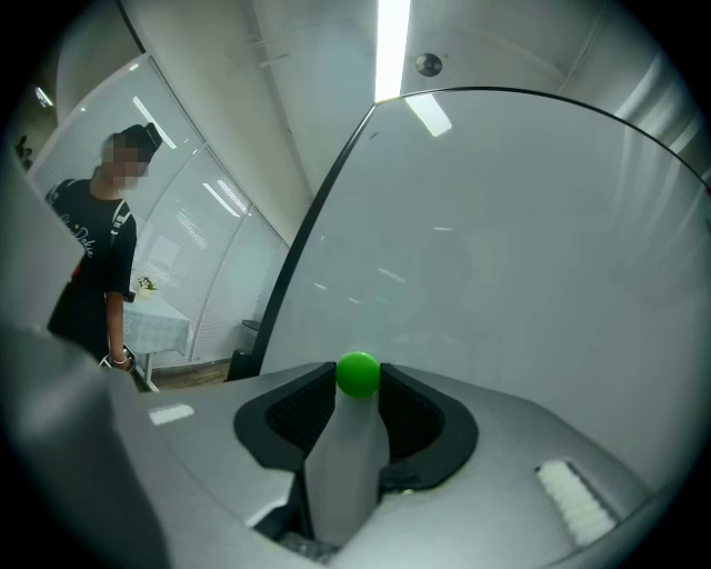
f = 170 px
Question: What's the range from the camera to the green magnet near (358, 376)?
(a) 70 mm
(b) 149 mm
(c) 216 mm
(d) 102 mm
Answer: (d)

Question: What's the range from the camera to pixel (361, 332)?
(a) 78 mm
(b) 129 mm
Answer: (b)

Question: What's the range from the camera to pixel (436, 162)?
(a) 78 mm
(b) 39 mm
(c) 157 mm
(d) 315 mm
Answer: (c)

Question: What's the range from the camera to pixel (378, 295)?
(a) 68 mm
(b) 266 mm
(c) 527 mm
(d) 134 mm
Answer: (d)

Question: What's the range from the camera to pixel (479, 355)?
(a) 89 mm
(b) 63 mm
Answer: (a)

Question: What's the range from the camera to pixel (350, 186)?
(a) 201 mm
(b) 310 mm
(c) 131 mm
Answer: (a)

